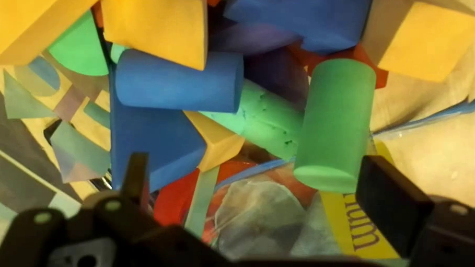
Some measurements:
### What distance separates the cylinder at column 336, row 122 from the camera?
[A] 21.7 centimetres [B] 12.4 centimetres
[A] 21.7 centimetres

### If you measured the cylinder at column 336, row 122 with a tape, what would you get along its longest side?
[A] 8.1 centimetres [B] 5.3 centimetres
[A] 8.1 centimetres

